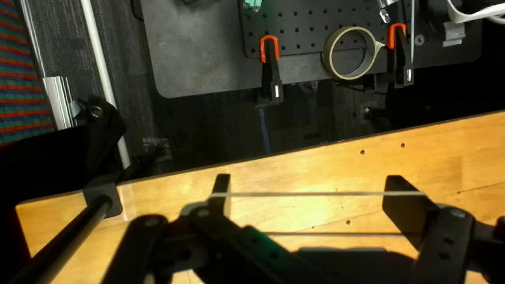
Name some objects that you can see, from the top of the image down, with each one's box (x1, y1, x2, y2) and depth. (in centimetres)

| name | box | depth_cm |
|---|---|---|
| black perforated metal plate | [239, 0, 386, 58] | 48.8 |
| metal bracket | [443, 22, 466, 47] | 52.2 |
| black clamp | [387, 23, 414, 89] | 52.2 |
| tape roll | [322, 26, 385, 80] | 50.5 |
| black clamp | [257, 35, 284, 106] | 45.9 |

